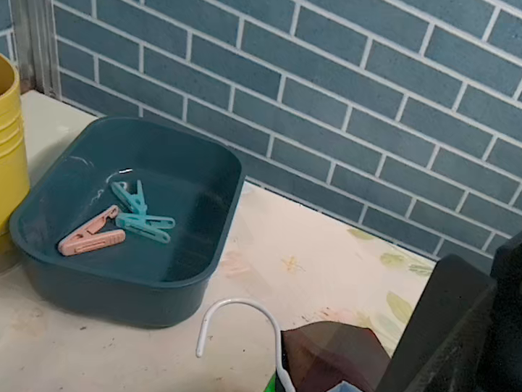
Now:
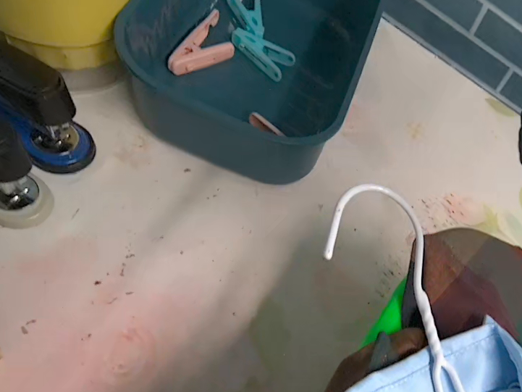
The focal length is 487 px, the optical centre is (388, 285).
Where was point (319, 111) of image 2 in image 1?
[200, 261]
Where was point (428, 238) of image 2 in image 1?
[287, 332]
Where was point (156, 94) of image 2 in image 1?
[50, 268]
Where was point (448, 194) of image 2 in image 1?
[324, 308]
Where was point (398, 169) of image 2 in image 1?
[278, 296]
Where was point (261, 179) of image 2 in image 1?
[152, 324]
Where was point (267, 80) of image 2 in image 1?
[155, 244]
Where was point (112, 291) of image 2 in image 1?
out of view
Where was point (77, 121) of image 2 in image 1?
out of view
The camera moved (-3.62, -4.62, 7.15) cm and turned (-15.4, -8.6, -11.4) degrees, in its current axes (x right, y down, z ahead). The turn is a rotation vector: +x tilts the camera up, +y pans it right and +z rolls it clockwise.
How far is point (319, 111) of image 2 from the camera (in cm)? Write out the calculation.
Match in image 1: (200, 261)
Lens distortion: small, but non-square pixels can throw off triangulation
Depth ~ 44.4 cm
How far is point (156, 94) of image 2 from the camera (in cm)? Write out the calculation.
Match in image 1: (50, 268)
Lens distortion: small, but non-square pixels can throw off triangulation
Depth ~ 32.7 cm
